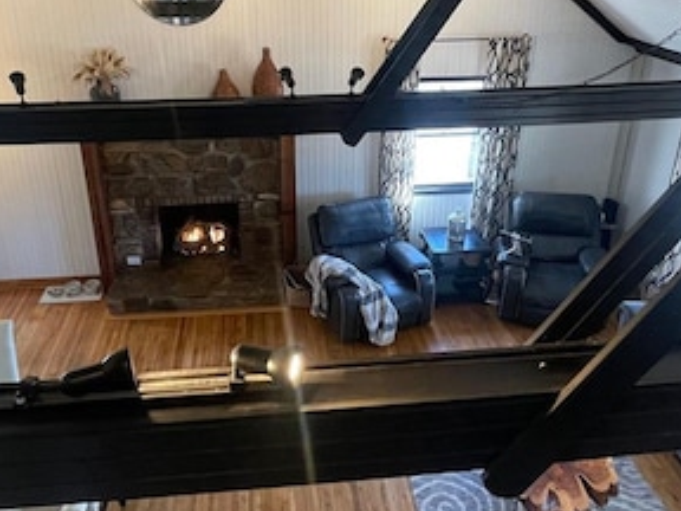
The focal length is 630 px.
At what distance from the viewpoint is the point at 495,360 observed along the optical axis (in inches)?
42.1

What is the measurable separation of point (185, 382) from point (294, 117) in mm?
2435

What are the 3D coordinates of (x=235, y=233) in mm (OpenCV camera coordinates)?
(-1108, -268, 6512)

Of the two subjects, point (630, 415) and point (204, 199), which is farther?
point (204, 199)

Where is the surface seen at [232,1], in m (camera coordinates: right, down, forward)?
(-0.92, -2.17, 5.10)

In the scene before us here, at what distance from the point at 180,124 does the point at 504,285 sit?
11.9 ft

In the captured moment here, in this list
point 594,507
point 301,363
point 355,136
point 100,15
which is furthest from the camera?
point 100,15

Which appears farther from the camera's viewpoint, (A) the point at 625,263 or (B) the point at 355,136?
(B) the point at 355,136

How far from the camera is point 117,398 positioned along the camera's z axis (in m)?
0.95

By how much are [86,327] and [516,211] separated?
13.7 ft

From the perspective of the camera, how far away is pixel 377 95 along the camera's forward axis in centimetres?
318

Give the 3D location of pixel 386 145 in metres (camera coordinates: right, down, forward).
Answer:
(0.42, -1.06, 5.88)

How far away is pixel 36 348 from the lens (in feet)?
17.7

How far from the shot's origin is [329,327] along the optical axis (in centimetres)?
581

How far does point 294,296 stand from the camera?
6122 millimetres

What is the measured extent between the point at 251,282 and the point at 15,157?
2440 millimetres

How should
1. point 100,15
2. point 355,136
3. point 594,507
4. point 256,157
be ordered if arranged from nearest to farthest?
point 355,136
point 594,507
point 100,15
point 256,157

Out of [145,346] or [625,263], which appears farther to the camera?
[145,346]

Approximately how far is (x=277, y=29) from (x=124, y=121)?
2.65 m

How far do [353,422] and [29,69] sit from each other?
5.27 metres

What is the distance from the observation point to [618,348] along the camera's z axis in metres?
0.97

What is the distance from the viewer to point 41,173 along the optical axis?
18.5 ft

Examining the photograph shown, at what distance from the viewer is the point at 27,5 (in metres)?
4.88
